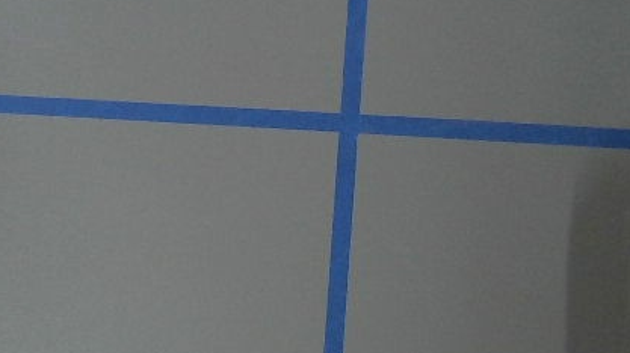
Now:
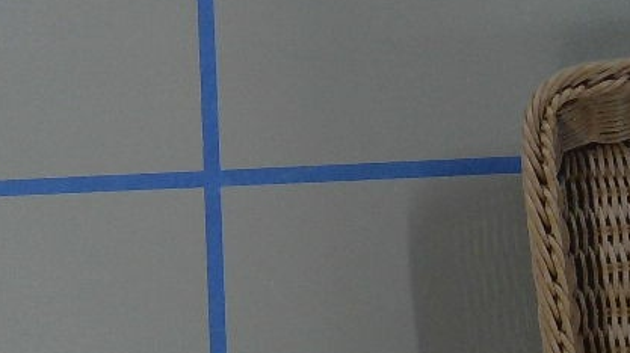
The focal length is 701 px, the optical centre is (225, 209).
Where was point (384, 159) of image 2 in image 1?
[555, 121]
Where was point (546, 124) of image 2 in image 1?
out of view
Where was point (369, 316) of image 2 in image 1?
[513, 299]
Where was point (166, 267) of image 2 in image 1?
[286, 219]
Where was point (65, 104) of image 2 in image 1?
[187, 20]
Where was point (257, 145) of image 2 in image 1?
[406, 90]
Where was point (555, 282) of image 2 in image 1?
out of view
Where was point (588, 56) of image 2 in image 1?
out of view
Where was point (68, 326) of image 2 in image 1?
[169, 273]
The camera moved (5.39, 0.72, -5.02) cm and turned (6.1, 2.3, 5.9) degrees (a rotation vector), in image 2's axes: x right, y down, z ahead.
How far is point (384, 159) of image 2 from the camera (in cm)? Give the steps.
Match in image 1: (555, 121)
Lens distortion: small
Without the rotation = (555, 121) rotated by (-6.1, -2.3, -5.9) degrees = (512, 166)
Parallax in x = 512 - 384 = 128 px
Pixels from centre = 512 - 225 = 287 px
Depth = (focal length * move right - pixels from centre * move ahead) / parallax = (701 * 5.39 - 287 * (-5.02)) / 128 = (3778.39 - (-1440.74)) / 128 = 5219.13 / 128 = 40.8 cm
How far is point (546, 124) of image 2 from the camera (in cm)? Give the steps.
Match in image 1: out of view, so can't triangulate
Depth ≈ 34.1 cm
